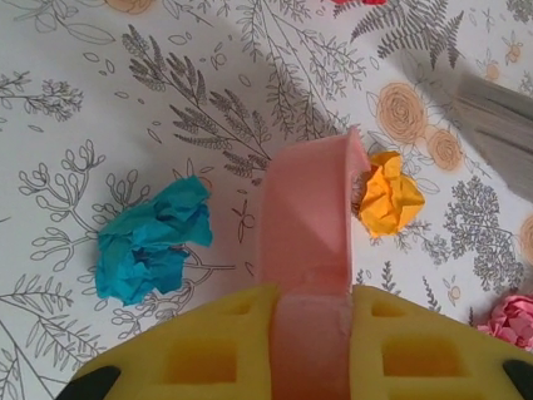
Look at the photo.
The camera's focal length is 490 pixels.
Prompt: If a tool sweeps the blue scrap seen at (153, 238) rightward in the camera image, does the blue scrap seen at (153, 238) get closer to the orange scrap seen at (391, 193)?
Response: yes

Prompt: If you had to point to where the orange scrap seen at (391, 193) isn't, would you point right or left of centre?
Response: left

